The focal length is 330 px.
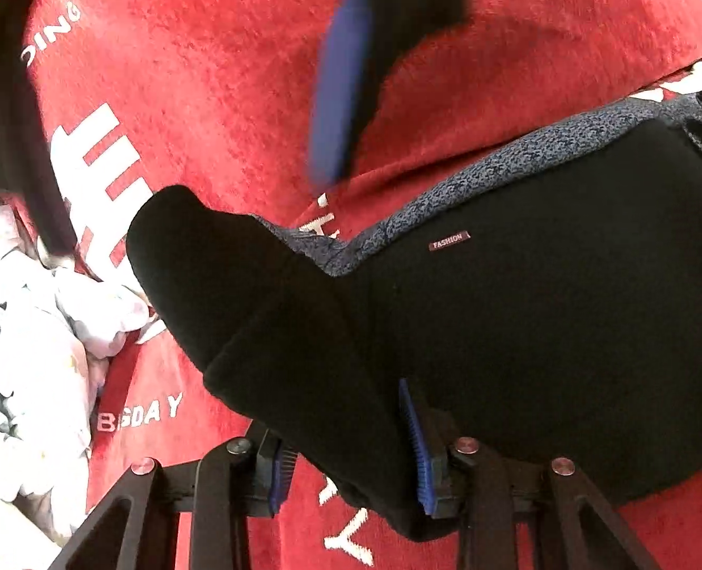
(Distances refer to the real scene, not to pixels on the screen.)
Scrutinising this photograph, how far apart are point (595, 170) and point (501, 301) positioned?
0.289 ft

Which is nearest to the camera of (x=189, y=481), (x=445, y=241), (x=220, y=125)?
(x=189, y=481)

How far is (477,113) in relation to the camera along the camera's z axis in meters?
0.204

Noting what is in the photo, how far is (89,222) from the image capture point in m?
0.291

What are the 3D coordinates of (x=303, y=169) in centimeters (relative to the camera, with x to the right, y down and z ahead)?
(-4.0, -9.7, 26.1)

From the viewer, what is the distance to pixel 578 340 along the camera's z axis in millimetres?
99

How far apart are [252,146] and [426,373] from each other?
22.9cm

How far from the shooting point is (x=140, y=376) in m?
0.292

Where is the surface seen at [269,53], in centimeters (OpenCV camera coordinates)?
(-6.1, -17.5, 19.6)

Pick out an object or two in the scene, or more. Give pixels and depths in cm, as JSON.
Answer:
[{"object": "red cloth", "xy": [224, 98], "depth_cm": 22.6}, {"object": "grey patterned waistband", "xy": [483, 183], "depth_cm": 15.1}, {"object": "black pants", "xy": [535, 341], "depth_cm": 10.8}]

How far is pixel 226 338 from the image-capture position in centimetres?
6.6

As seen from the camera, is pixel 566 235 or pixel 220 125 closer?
pixel 566 235

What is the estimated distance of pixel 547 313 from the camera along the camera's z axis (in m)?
0.111

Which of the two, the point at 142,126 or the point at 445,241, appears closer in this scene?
the point at 445,241

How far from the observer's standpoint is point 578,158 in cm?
13.0

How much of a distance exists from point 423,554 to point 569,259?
0.150 meters

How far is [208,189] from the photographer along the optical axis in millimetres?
292

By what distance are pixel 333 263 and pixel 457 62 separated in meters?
0.167
